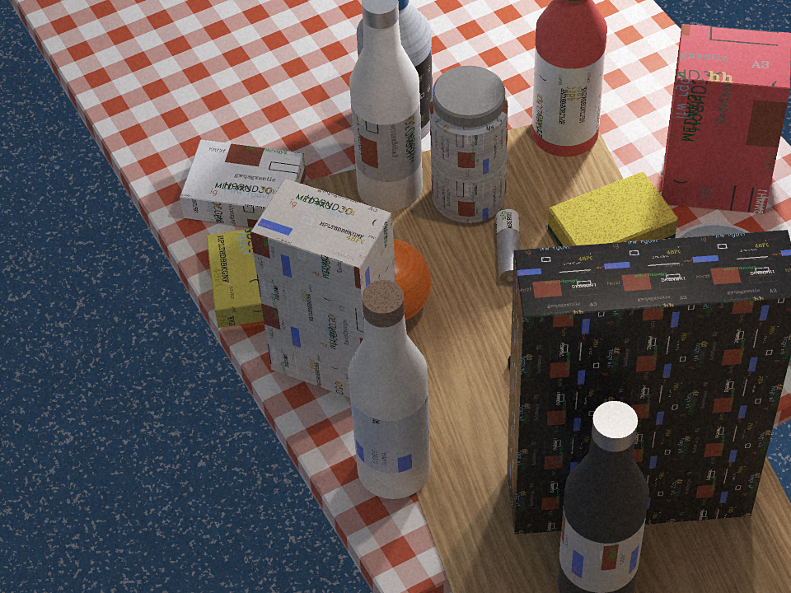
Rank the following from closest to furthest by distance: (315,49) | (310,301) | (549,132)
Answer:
1. (310,301)
2. (549,132)
3. (315,49)

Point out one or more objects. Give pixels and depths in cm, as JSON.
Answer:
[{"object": "battery", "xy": [507, 243], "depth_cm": 157.1}]

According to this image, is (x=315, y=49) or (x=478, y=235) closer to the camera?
(x=478, y=235)

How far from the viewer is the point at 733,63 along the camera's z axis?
4.923 feet

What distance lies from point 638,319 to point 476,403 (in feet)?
1.05

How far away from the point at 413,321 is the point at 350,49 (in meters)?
0.34

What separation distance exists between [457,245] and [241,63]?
0.31 metres

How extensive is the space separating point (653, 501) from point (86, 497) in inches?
51.35

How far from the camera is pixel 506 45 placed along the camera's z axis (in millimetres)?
1750

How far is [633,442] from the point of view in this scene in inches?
47.84

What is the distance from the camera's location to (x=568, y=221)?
157.3cm

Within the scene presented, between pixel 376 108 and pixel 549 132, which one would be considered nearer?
pixel 376 108

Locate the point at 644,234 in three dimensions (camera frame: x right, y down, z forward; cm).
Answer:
(21.8, -5.4, 156.6)

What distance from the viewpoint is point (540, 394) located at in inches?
49.67

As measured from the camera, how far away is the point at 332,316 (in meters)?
1.42

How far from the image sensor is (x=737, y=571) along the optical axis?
139.2 centimetres

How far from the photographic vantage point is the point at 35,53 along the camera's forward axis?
10.047ft

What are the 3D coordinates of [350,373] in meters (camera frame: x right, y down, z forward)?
(-0.034, 0.058, 1.345)
